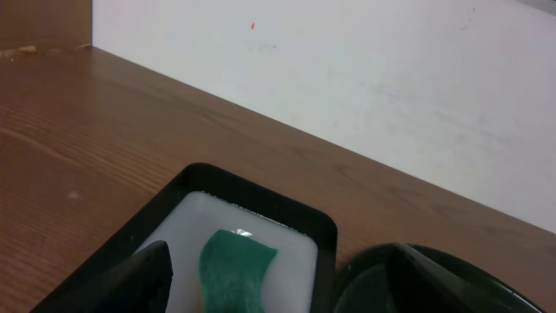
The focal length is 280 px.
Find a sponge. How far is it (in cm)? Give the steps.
Position in the image: (234, 269)
Opposite edges: (199, 268), (262, 281)
Size in the image = sqrt((262 - 199)**2 + (281 - 268)**2) = 64 px
True size ~ 5.6 cm
Depth = focal length * true size / size in the image = 280 * 5.6 / 64 = 24.5 cm
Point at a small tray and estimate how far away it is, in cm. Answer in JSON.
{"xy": [278, 291], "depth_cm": 27.1}
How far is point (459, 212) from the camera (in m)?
0.54
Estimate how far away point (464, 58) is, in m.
0.49
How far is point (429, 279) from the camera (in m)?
0.07
